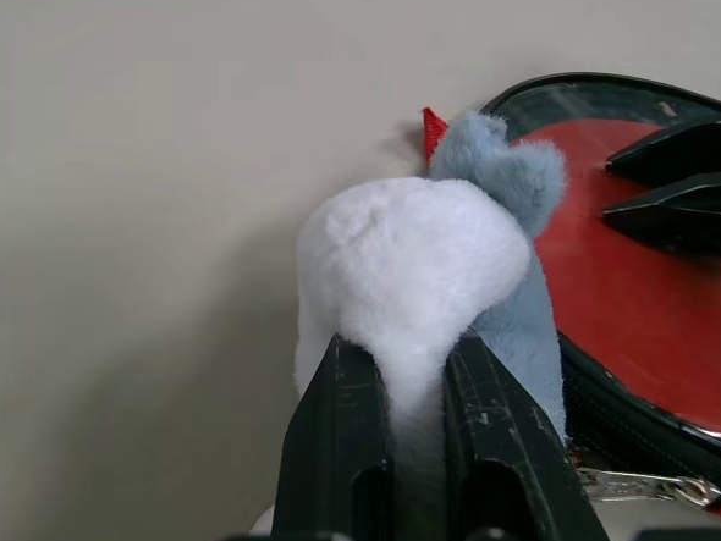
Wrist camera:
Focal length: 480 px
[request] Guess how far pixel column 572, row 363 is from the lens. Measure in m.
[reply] 0.128 m
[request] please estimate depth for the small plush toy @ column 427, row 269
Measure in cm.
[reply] 7.9 cm
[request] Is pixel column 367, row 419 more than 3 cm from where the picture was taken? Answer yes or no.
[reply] Yes
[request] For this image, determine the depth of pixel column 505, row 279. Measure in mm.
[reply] 89 mm
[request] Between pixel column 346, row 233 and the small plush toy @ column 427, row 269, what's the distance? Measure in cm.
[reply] 1.7 cm
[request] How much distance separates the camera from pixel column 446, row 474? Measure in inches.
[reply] 2.7 in
